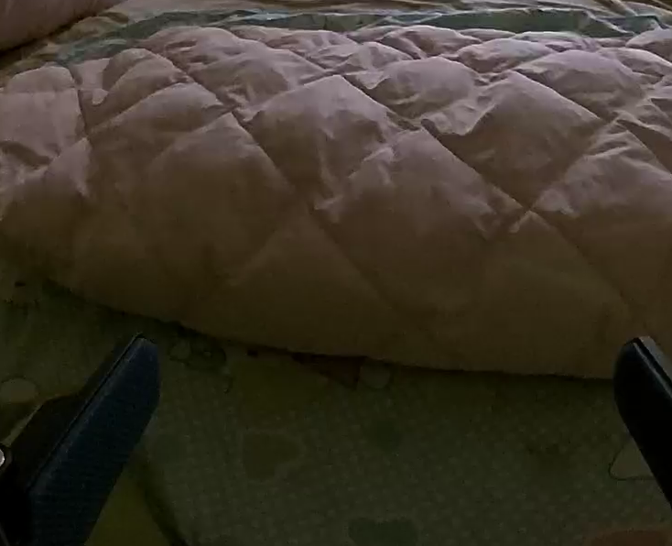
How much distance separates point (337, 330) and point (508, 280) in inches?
3.03

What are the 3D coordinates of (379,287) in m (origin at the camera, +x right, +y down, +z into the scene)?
(0.018, 0.006, 0.233)

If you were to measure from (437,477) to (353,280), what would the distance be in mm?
91

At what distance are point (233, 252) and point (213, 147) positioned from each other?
0.054 metres

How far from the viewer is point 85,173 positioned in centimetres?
27.8

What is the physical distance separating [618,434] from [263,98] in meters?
0.244

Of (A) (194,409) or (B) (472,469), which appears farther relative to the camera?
(A) (194,409)

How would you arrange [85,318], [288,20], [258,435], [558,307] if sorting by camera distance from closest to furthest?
[558,307]
[258,435]
[85,318]
[288,20]

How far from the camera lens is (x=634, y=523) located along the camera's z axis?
0.186 metres

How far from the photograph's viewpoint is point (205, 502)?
0.228 m

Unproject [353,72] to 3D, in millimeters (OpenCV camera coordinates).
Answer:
(10, -117, 315)

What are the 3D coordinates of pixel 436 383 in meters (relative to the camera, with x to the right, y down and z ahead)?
(0.046, 0.052, 0.257)

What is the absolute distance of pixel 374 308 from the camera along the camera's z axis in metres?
0.236

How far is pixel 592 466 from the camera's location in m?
0.210

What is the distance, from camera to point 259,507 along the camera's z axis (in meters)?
0.225

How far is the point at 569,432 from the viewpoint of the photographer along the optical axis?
0.736ft

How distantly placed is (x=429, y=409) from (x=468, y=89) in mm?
167

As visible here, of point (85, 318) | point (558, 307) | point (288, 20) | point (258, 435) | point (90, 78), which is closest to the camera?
point (558, 307)

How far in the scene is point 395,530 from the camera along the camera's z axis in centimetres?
20.9

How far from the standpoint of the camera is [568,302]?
0.215 metres

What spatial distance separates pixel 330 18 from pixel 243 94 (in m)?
0.429

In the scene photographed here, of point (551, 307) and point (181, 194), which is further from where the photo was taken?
point (181, 194)

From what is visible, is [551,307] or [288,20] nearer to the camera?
[551,307]
